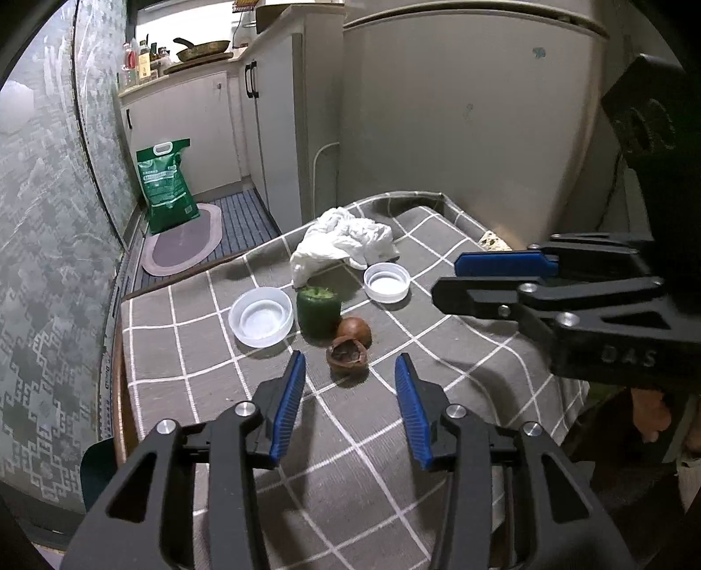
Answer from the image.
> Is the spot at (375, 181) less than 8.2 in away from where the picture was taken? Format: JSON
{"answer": false}
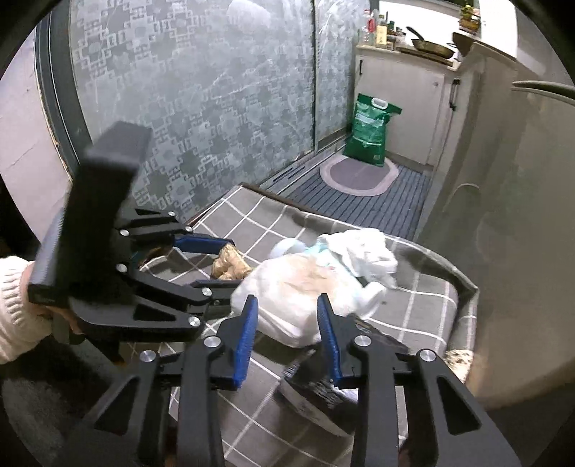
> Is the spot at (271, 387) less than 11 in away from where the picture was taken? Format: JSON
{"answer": true}
